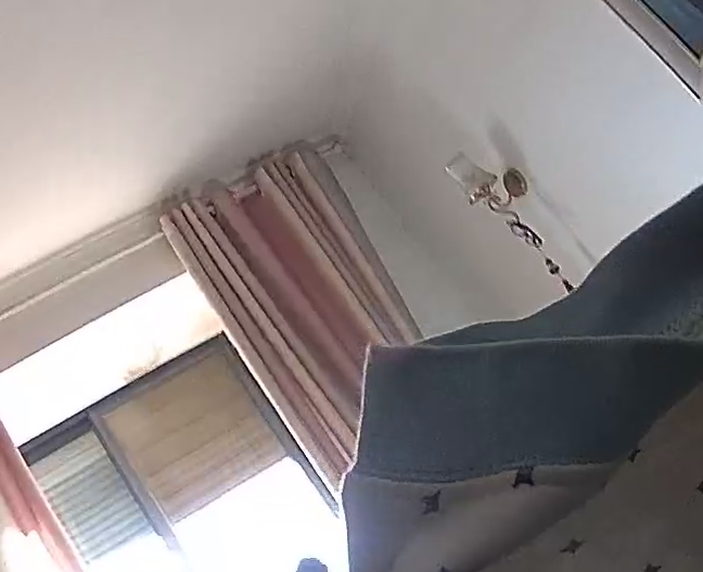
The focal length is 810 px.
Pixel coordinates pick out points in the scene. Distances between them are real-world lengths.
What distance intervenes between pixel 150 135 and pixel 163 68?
12.19 inches

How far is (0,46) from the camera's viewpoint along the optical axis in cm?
190.8

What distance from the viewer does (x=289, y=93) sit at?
296.6 cm

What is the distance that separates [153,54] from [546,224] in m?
1.324

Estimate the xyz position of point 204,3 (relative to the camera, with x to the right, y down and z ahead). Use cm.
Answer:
(-43.2, -84.0, 228.0)

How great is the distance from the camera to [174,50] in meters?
2.386

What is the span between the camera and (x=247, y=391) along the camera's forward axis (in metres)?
3.603

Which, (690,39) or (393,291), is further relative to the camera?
(393,291)

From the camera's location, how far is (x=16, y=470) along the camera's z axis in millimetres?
2485

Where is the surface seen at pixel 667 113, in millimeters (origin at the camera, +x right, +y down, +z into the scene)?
(799, -456, 1938)

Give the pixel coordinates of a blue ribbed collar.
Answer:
(623, 390)

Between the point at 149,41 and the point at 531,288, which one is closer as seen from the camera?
the point at 149,41

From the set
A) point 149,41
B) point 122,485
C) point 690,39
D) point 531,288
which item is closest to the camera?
point 690,39

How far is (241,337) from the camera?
9.371 feet

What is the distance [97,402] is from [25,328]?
75.0 cm

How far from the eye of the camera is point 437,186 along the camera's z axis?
2.968m

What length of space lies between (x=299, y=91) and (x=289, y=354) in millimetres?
985

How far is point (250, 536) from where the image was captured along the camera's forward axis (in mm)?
3210
